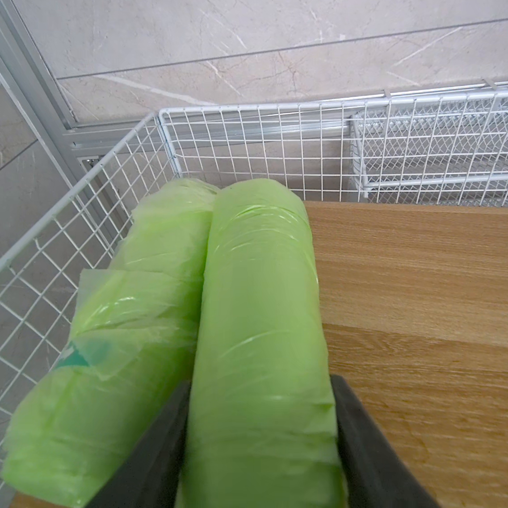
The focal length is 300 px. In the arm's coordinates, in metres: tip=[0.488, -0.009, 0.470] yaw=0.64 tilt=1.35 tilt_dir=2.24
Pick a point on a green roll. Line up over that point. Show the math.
Green roll: pixel (86, 412)
Spot straight below the gripper: (274, 442)
Error right in the picture ≈ -0.051 m
Error up in the picture ≈ -0.006 m (measured in the arm's xy plane; from this camera angle, the point appears above the landing spot)
Picture right, in the arm's axes = (cos(yaw), sin(yaw)) = (cos(0.64), sin(0.64)) = (0.802, 0.597)
Picture up, in the arm's axes = (-sin(yaw), cos(yaw)) = (-0.597, 0.802)
Move = error right × picture right + error up × picture up = -0.051 × (0.802, 0.597) + (-0.006) × (-0.597, 0.802) = (-0.037, -0.035) m
New position = tip + move = (0.488, -0.009) + (-0.037, -0.035) = (0.451, -0.044) m
Distance to move = √((-0.037)² + (-0.035)²) = 0.051 m
Lined up before the move (within 0.02 m)? 0.051 ≥ 0.02, so no
